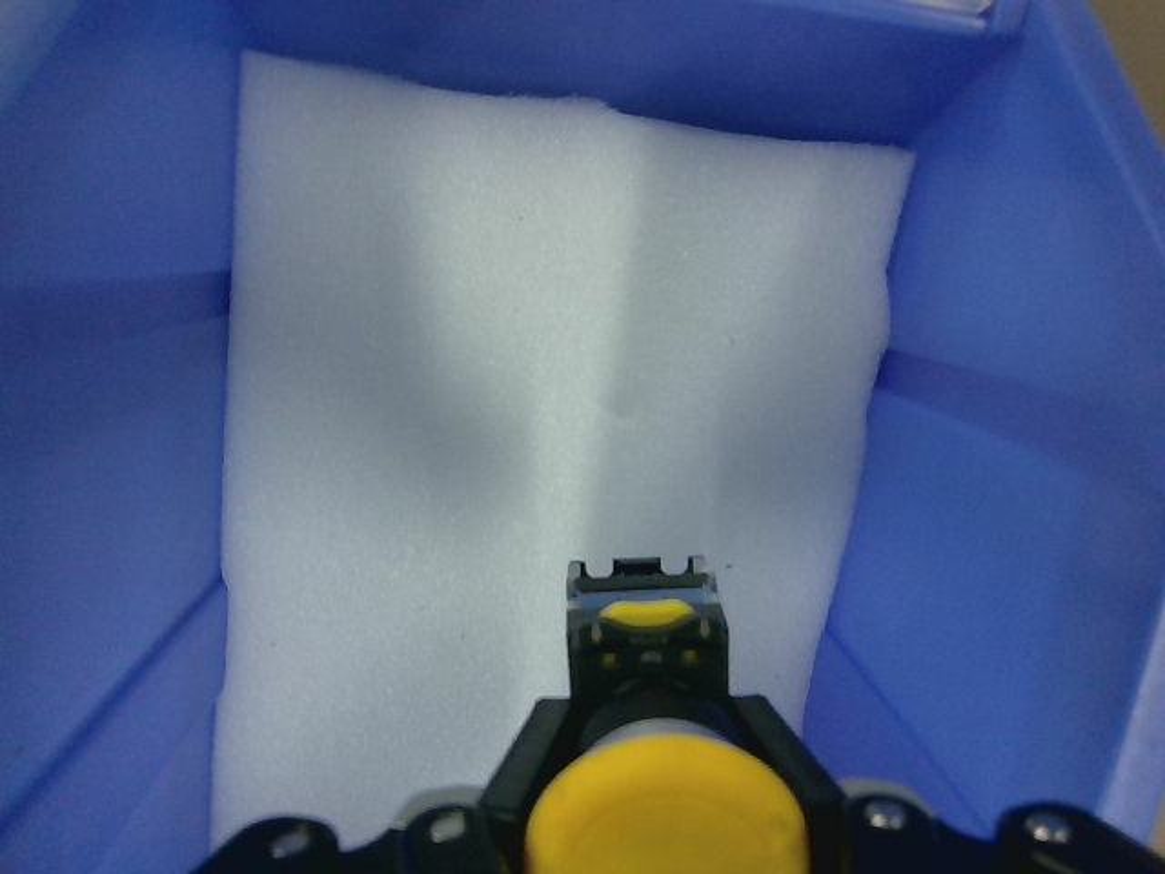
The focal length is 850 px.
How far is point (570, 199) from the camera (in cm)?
21.9
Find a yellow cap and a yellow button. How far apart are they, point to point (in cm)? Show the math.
Yellow cap: pixel (661, 802), depth ≈ 11.1 cm
Yellow button: pixel (638, 614), depth ≈ 15.6 cm
Offset across the image ≈ 1.5 cm
Depth offset = 15.6 - 11.1 = 4.5 cm
Total distance = √(offset across the image² + depth offset²) = √(1.5² + 4.5²) = 4.7 cm
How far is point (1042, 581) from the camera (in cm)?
17.0
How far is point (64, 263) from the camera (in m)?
0.14
